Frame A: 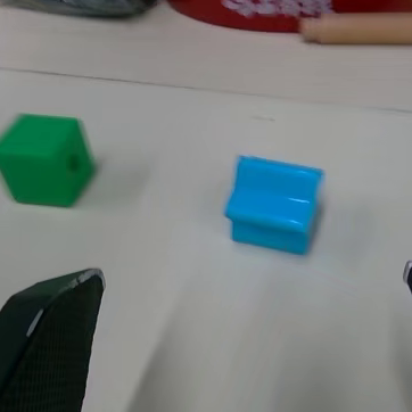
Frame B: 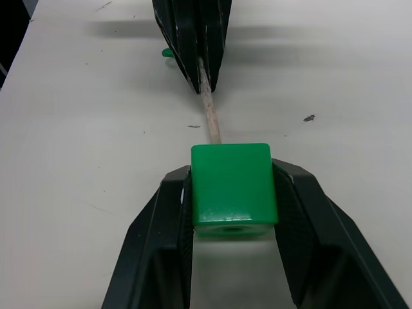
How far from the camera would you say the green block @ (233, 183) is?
8.2 centimetres
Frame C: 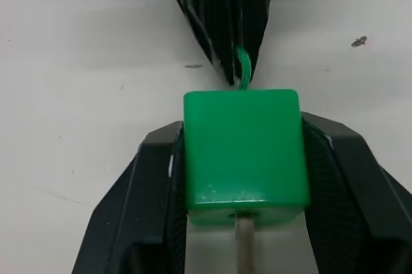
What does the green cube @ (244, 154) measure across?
2.7 centimetres
